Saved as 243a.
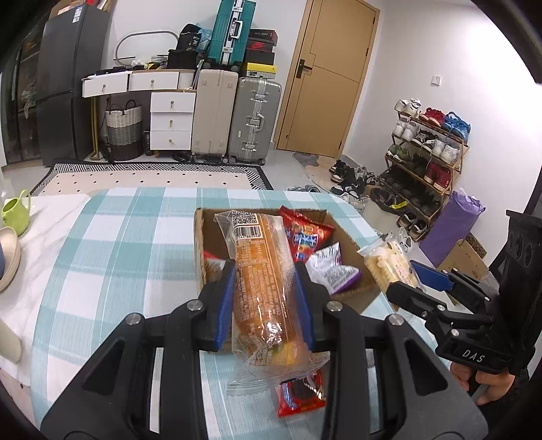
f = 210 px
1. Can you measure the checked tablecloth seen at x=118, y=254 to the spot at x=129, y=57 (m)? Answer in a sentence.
The distance is about 2.55 m.
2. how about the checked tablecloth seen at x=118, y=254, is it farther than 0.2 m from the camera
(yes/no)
Yes.
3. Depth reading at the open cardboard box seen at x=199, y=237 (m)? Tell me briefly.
Estimated at 0.27 m.
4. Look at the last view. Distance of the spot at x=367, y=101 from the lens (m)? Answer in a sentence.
The depth is 2.77 m.
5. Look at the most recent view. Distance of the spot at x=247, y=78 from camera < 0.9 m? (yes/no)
No.
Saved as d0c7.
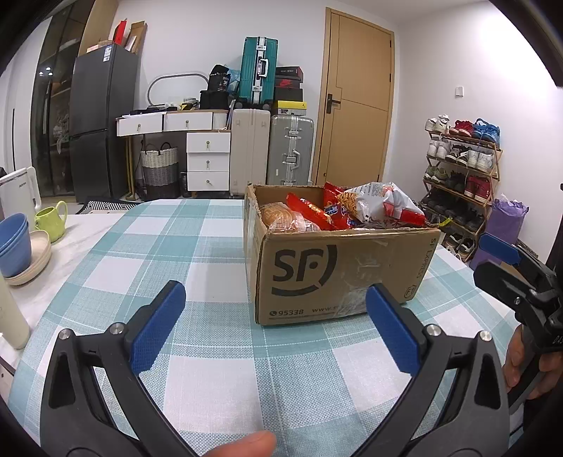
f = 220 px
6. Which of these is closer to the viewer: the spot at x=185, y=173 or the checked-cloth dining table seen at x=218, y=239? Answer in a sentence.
That's the checked-cloth dining table seen at x=218, y=239.
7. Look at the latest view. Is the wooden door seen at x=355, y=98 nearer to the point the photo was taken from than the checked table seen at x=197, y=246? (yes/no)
No.
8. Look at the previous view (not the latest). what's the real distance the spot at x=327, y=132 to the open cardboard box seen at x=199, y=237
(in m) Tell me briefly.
Straight line: 3.22 m.
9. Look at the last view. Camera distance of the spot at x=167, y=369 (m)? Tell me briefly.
0.16 m.
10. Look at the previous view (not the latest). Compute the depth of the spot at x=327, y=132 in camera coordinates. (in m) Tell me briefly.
Roughly 3.03 m.
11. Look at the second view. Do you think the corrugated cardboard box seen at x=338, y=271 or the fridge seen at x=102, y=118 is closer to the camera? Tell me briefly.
The corrugated cardboard box, it seems.
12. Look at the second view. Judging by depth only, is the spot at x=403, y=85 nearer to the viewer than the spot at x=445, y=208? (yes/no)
No.
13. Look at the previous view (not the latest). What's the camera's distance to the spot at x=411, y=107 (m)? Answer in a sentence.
The camera is 1.59 m from the spot at x=411, y=107.
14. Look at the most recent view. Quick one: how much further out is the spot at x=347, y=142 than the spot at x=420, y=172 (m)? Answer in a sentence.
The spot at x=347, y=142 sits 0.43 m further back.
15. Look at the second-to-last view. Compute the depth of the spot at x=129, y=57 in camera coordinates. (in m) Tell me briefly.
1.50 m.
